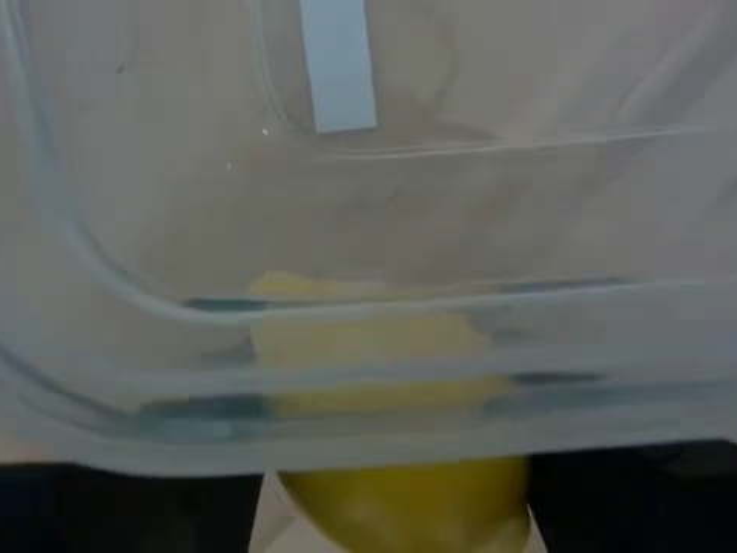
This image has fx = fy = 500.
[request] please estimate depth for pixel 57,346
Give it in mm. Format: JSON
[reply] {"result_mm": 109}
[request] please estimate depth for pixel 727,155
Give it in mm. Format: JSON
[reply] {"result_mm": 107}
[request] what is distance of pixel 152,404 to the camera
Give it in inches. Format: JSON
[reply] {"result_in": 4.3}
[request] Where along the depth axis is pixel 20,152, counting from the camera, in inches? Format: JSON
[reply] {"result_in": 3.8}
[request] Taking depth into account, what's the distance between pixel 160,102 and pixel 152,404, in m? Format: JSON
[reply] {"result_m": 0.065}
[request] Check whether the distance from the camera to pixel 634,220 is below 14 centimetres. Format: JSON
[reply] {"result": true}
